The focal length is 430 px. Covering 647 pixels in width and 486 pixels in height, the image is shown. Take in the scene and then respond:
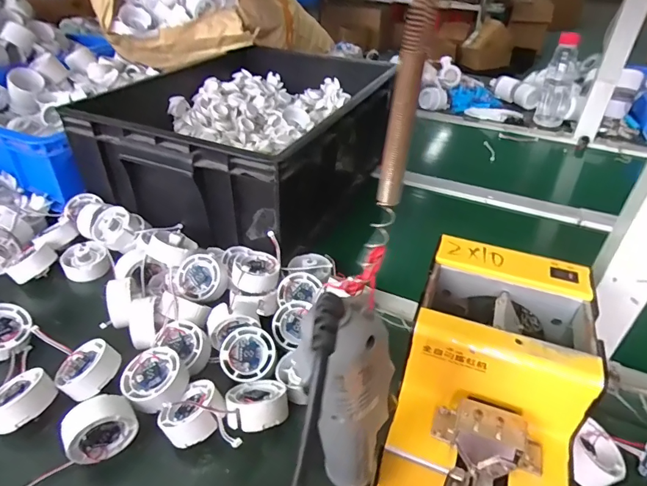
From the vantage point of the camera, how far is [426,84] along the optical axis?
111.6cm

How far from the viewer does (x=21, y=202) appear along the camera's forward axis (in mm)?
653

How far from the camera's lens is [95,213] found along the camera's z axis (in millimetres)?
601

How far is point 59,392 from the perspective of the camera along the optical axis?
1.326 ft

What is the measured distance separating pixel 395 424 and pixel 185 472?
185mm

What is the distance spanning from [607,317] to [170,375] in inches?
15.70

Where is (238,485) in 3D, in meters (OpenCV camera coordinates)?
(-0.071, 0.203, 0.364)

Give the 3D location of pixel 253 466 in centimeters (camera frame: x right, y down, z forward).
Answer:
(-6.1, 19.3, 37.6)

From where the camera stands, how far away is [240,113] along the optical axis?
0.779 metres

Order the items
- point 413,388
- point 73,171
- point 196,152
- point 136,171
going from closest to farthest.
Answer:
point 413,388, point 196,152, point 136,171, point 73,171

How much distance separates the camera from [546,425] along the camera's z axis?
307mm

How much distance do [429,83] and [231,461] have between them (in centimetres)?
101.5

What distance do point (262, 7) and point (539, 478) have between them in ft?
3.143

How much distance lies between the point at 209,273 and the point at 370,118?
41.5cm

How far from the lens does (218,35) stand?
0.838 meters

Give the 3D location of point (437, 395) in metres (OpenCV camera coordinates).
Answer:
(0.087, 0.116, 0.332)

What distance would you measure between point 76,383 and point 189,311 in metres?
0.120

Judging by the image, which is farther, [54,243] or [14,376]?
[54,243]

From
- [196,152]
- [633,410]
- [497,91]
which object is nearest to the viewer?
[633,410]

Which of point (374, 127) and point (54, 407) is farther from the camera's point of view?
point (374, 127)

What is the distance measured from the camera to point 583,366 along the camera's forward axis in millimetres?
285

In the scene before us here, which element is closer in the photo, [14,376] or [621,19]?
[14,376]

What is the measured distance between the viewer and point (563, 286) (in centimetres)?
34.6
